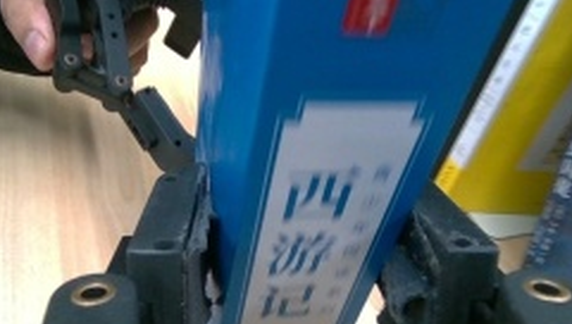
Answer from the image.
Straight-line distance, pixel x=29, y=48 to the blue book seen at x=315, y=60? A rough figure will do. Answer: They're about 21 cm apart.
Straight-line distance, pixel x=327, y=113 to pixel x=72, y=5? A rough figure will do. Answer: They're about 20 cm apart.
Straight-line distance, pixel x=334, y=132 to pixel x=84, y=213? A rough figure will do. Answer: They're about 27 cm apart.
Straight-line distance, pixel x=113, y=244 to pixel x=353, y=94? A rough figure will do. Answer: They're about 26 cm apart.
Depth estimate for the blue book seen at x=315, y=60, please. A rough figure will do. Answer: I'd estimate 6 cm.
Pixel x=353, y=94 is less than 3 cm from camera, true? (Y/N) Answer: N.
